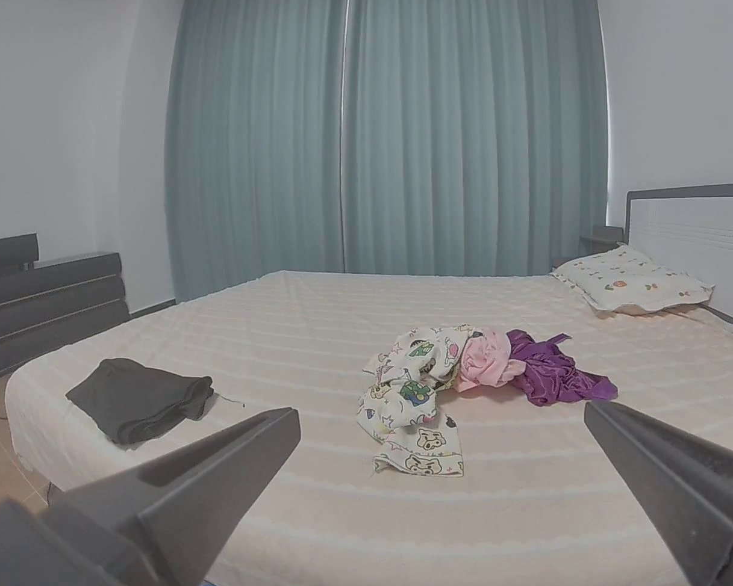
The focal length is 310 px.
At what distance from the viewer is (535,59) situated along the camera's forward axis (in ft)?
4.541

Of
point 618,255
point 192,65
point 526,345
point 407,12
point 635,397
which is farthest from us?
point 192,65

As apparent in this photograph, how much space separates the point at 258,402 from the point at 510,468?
454mm

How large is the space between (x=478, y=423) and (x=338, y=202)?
5.760 ft

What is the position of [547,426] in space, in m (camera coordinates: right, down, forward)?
(0.284, 0.228, 0.440)

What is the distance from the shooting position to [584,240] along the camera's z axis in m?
1.615

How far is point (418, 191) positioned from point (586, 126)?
3.752ft

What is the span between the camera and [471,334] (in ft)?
2.014

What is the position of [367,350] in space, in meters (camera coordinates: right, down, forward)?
(0.001, 0.145, 0.794)

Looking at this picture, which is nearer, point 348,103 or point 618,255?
point 618,255

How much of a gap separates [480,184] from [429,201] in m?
0.336

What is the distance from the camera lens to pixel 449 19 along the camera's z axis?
1474 mm

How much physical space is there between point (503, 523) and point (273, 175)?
226.0 cm

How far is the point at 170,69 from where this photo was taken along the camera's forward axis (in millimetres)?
2130

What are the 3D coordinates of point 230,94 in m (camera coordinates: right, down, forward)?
(-1.099, -1.449, 2.050)

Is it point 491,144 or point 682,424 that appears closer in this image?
point 682,424

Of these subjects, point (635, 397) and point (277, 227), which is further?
point (277, 227)

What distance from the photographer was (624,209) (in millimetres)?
1279

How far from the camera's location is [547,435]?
0.420 metres

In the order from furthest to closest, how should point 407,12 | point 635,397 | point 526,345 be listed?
point 407,12, point 526,345, point 635,397

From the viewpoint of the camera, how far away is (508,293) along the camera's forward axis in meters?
1.185

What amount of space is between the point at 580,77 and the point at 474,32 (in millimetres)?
736

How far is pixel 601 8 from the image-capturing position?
1085 millimetres
